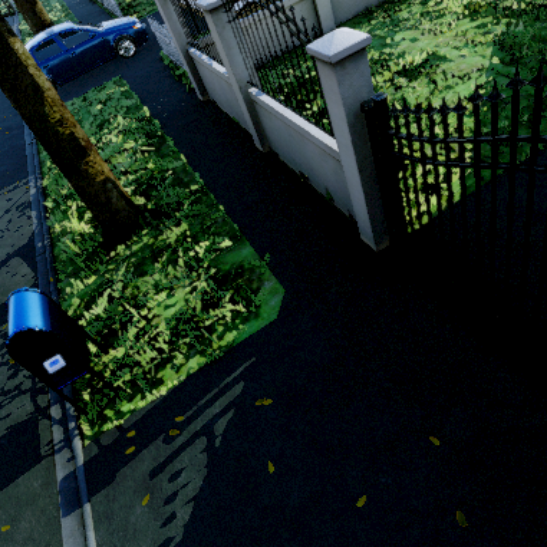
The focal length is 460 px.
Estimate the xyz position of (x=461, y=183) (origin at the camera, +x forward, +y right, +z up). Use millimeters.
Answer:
(3514, 1491, 717)

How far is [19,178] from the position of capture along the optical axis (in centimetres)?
1092

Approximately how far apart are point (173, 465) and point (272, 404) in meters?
1.11

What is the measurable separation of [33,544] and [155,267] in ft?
11.3

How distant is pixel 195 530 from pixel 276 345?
187cm

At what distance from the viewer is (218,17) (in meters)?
6.49

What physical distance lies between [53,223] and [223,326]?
16.5 ft

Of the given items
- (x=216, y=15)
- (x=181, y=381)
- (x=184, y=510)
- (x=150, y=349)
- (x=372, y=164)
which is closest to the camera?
(x=184, y=510)

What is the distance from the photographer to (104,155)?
985 cm

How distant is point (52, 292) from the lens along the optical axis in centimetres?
727

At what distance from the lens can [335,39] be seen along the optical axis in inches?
153

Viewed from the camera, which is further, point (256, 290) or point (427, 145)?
point (427, 145)

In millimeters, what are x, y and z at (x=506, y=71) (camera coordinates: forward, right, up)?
(7133, 3791, 3294)

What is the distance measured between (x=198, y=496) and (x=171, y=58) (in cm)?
1179

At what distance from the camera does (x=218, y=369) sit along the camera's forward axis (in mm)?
5134

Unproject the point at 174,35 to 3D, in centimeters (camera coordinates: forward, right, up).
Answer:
(942, -200, 490)

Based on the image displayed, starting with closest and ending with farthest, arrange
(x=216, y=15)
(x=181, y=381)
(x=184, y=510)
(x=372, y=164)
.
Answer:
(x=184, y=510) < (x=372, y=164) < (x=181, y=381) < (x=216, y=15)

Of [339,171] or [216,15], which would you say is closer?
[339,171]

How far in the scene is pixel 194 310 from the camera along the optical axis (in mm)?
5909

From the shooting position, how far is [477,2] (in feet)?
29.3

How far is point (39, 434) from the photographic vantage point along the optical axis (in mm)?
5495

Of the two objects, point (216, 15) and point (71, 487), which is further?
point (216, 15)

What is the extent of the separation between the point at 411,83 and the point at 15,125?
11.7 meters
